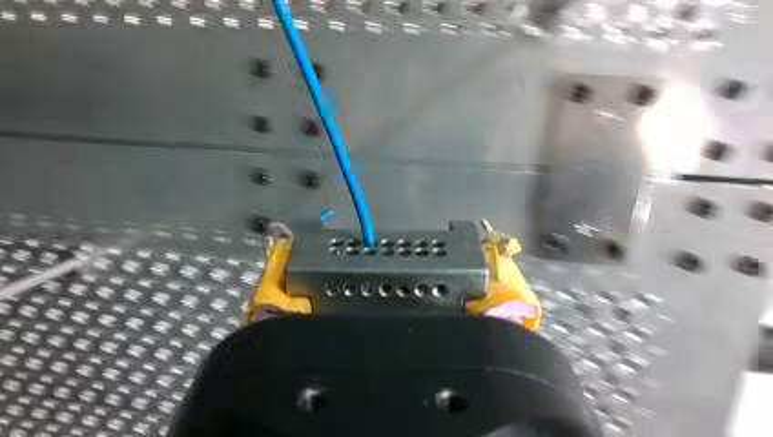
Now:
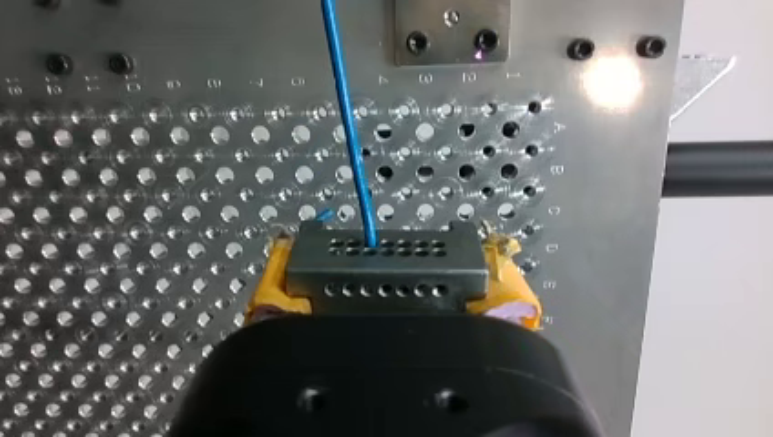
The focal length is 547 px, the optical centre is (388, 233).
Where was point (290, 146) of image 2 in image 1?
hidden
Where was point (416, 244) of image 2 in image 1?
on the gripper
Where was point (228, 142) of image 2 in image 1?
hidden
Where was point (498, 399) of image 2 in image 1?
on the gripper
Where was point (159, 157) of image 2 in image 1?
hidden
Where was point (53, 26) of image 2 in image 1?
[260, 196]
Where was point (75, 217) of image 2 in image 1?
hidden
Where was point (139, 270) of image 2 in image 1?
hidden
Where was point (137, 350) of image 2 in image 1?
out of view
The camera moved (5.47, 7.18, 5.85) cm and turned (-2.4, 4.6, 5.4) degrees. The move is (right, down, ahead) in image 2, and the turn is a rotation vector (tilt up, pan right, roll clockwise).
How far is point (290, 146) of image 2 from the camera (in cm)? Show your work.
Match in image 1: hidden, so can't triangulate
Depth by eye ≈ 27.5 cm
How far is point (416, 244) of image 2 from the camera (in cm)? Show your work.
Match in image 1: it moves with the camera, so can't triangulate
Depth by eye ≈ 12.5 cm
